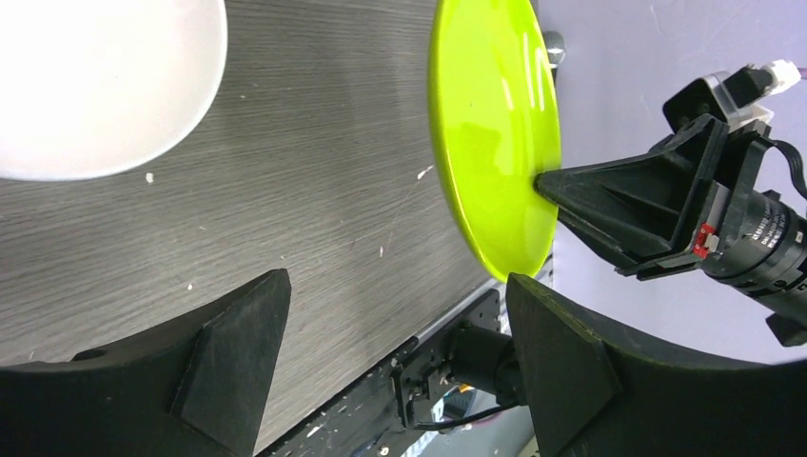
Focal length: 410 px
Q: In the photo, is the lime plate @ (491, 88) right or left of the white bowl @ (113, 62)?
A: right
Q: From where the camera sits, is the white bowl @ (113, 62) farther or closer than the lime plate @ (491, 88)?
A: closer
